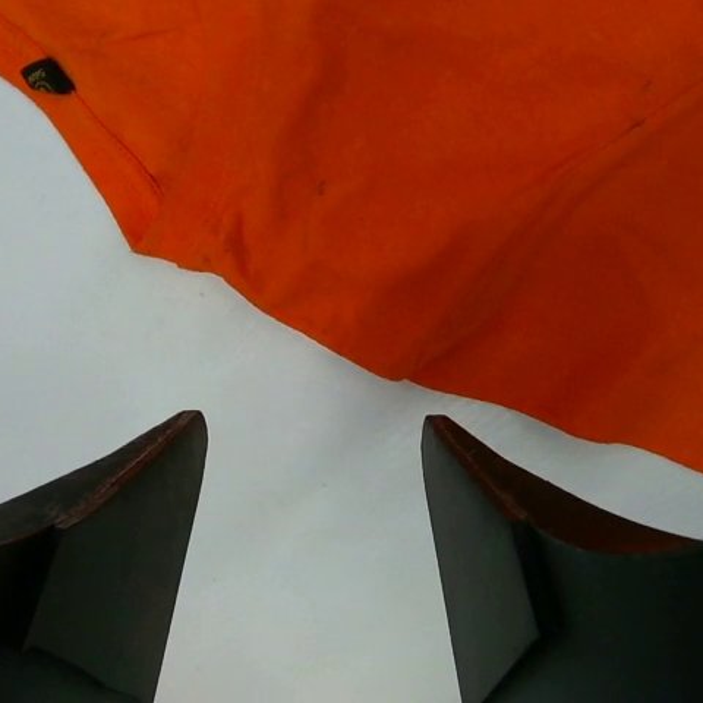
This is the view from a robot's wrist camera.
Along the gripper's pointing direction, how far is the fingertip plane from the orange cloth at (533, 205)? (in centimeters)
9.0 cm
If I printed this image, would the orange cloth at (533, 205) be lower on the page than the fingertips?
no
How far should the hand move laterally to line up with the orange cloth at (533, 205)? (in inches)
right 3.0 in
